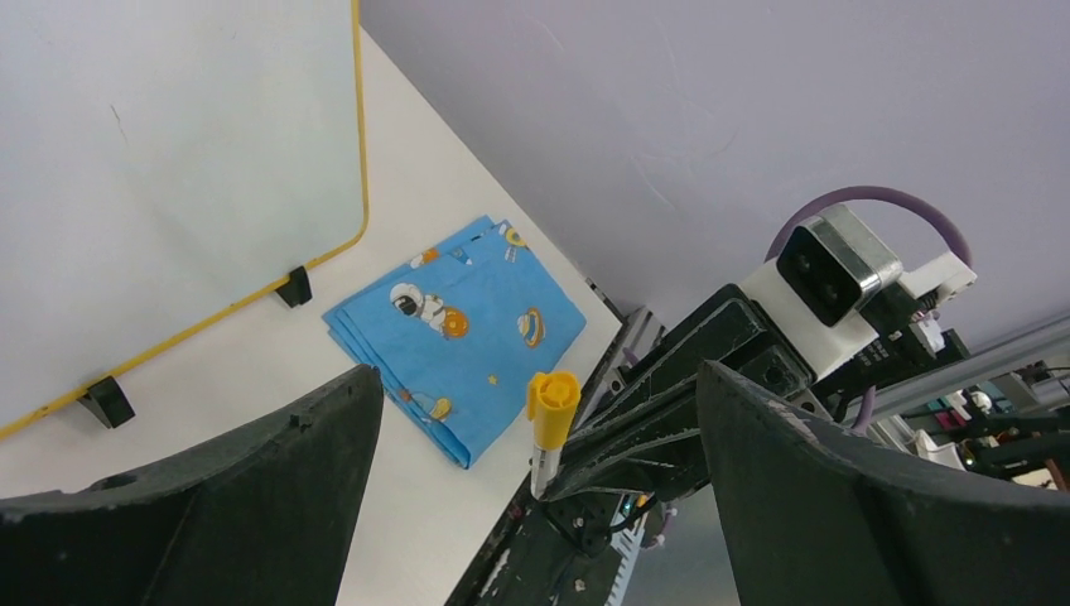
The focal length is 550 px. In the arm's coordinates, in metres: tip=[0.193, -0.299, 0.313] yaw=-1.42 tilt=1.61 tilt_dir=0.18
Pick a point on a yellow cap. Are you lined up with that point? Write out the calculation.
Yellow cap: pixel (552, 388)
Spot straight below the gripper: (532, 376)
Gap right in the image ≈ 0.006 m
Gap up in the image ≈ -0.003 m
Image right, in the arm's axes = (cos(yaw), sin(yaw)) = (cos(-1.42), sin(-1.42)) = (0.150, -0.989)
Image up, in the arm's axes = (-sin(yaw), cos(yaw)) = (0.989, 0.150)
Move = gap right × image right + gap up × image up = 0.006 × (0.150, -0.989) + (-0.003) × (0.989, 0.150) = (-0.002, -0.006) m
Goal = tip + move = (0.193, -0.299) + (-0.002, -0.006) = (0.191, -0.305) m
Length of the move = √((-0.002)² + (-0.006)²) = 0.006 m
Lined up (within 0.02 m)? 0.006 < 0.02, so yes
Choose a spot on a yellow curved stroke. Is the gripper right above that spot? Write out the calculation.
Yellow curved stroke: pixel (269, 289)
Spot straight below the gripper: (532, 376)
Gap right in the image ≈ -0.058 m
Gap up in the image ≈ 0.200 m
Image right, in the arm's axes = (cos(yaw), sin(yaw)) = (cos(-1.42), sin(-1.42)) = (0.150, -0.989)
Image up, in the arm's axes = (-sin(yaw), cos(yaw)) = (0.989, 0.150)
Move = gap right × image right + gap up × image up = -0.058 × (0.150, -0.989) + 0.200 × (0.989, 0.150) = (0.189, 0.087) m
Goal = tip + move = (0.193, -0.299) + (0.189, 0.087) = (0.382, -0.212) m
Length of the move = √(0.189² + 0.087²) = 0.208 m
Lined up (within 0.02 m)? 0.208 ≥ 0.02, so no
